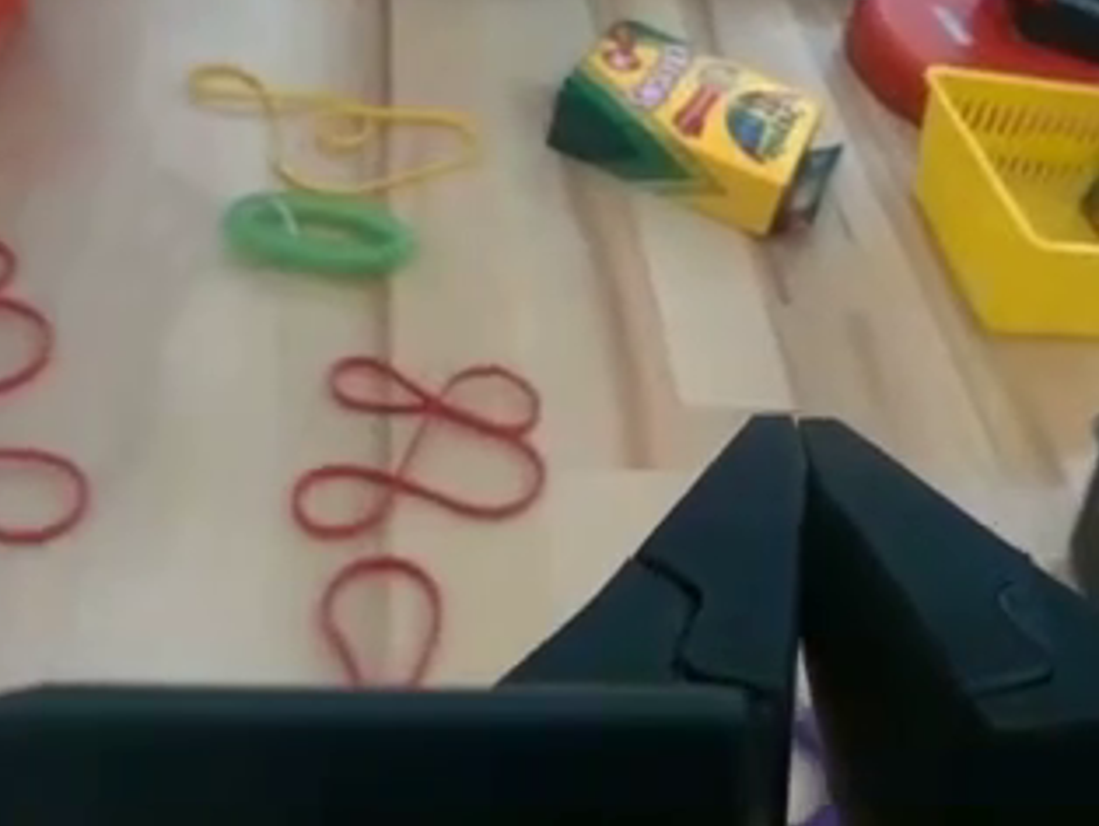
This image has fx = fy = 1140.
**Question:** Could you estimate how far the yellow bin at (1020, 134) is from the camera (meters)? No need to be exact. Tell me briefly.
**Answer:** Around 0.50 m.

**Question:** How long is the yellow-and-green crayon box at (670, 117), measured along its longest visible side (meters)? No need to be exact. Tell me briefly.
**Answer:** 0.11 m.

